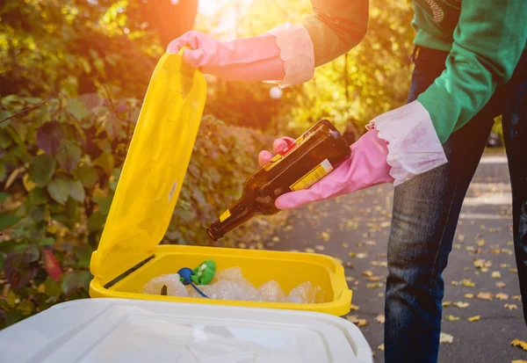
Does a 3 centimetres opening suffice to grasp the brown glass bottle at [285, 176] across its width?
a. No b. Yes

a.

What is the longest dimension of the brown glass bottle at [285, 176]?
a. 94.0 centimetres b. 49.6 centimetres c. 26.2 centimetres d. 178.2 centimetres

c.

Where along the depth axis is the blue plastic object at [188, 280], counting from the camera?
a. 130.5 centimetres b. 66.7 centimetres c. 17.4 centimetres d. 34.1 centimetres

a.

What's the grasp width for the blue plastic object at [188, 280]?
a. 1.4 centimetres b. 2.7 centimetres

b.

